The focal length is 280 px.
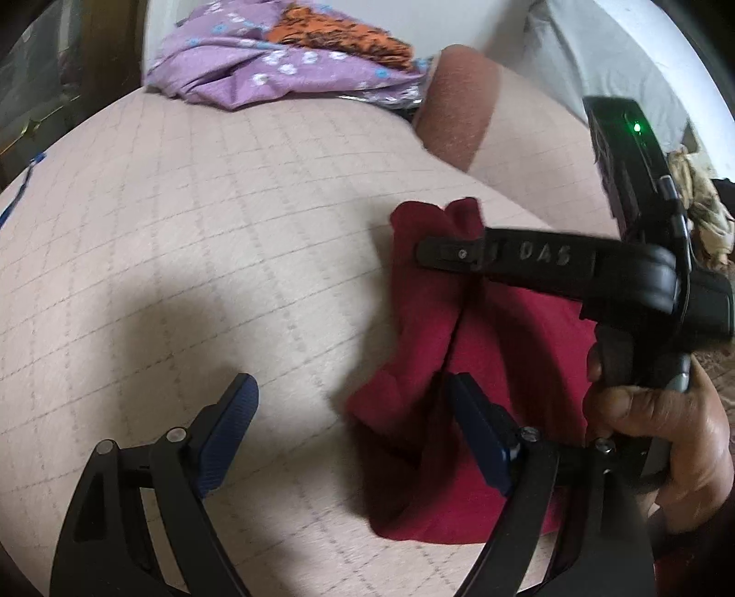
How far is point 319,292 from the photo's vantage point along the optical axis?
0.17 metres

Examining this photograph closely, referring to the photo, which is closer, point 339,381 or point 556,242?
point 556,242

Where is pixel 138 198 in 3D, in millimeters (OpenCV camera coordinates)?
(-167, -80, 162)

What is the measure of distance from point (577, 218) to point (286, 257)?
51.7 cm

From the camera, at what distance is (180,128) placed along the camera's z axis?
0.23m

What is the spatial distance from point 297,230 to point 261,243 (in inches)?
1.10

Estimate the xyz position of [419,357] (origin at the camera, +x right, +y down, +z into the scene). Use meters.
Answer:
(0.030, 0.026, 0.127)

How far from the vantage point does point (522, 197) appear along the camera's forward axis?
39.3 cm

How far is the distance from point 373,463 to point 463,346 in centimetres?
7.1

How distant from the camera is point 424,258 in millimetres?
148

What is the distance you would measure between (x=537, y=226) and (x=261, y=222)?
14.86 inches

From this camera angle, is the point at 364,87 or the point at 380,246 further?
the point at 364,87

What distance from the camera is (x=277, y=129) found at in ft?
0.85

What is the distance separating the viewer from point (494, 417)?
79 millimetres

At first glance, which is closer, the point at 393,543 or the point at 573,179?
the point at 393,543

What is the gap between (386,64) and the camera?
1.064ft

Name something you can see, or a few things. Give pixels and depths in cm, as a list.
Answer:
- brown bolster (459, 115): 33.9 cm
- beige quilted bed (206, 256): 15.4 cm

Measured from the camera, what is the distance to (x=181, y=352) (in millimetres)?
120
